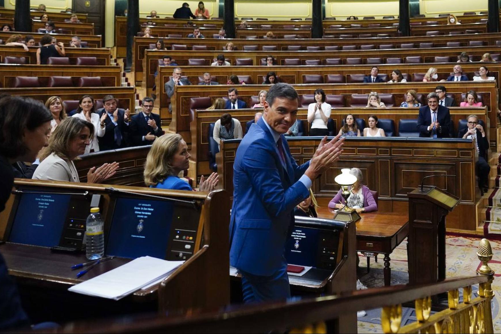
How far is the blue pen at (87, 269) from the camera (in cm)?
174.8
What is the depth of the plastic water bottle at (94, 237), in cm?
192.6
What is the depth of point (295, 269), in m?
2.607
